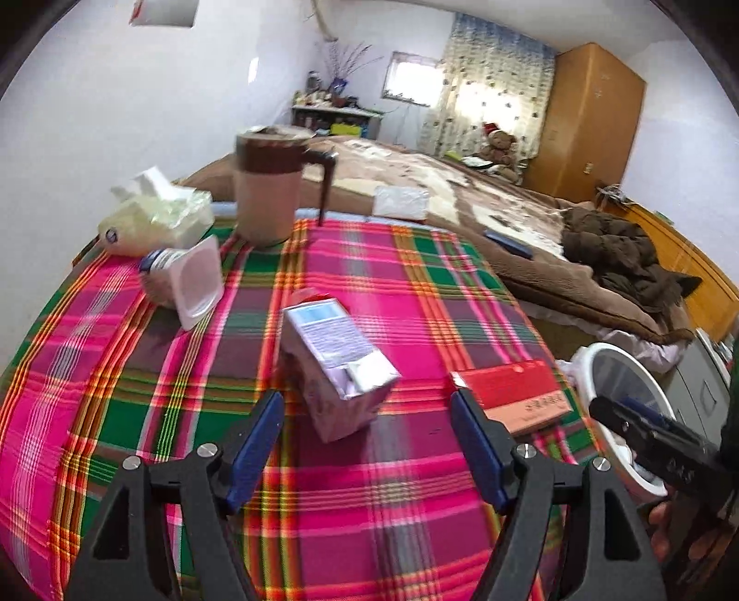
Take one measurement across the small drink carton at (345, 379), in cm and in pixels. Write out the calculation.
True span ≈ 8.2 cm
Endpoints: (306, 300), (368, 424)
Apparent span = √((368 − 306)² + (424 − 300)²) = 139 px
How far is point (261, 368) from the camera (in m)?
0.190
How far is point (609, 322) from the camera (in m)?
0.547
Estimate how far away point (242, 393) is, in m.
0.172
